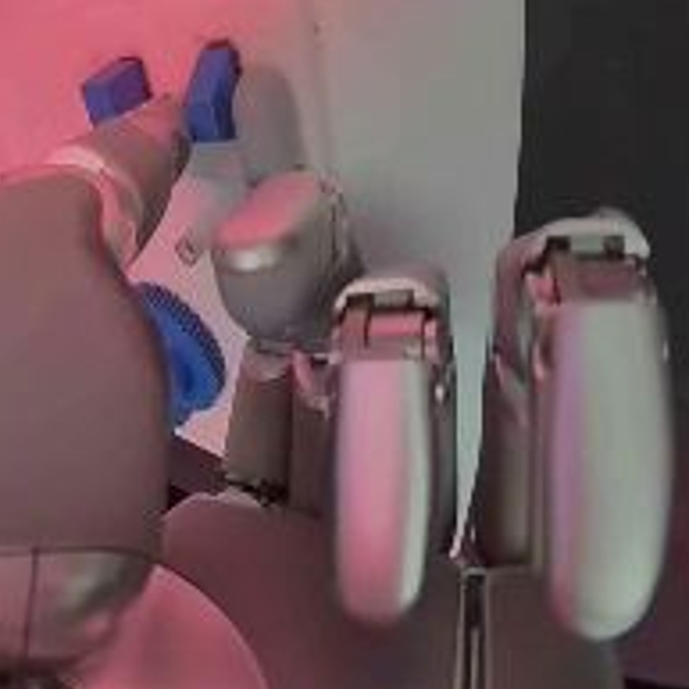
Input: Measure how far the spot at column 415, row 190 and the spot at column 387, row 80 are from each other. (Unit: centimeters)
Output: 2.8 centimeters
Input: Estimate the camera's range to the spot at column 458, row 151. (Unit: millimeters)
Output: 125 millimeters
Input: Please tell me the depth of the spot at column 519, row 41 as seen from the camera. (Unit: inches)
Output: 4.1 inches
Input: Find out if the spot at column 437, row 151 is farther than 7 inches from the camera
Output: No
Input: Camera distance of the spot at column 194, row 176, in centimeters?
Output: 15.8 centimeters
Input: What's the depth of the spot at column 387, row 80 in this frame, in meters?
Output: 0.119 meters
